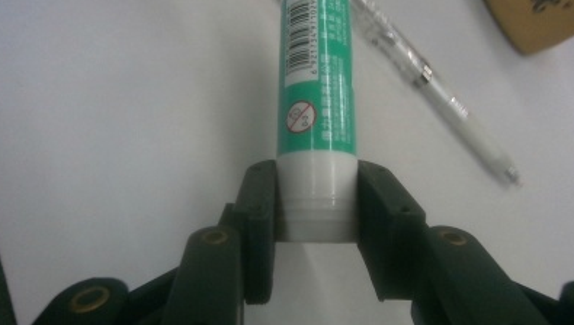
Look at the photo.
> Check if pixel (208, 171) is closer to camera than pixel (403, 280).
no
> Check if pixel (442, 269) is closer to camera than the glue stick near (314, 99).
yes
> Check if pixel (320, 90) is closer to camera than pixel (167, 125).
yes
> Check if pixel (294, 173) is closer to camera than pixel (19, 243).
yes
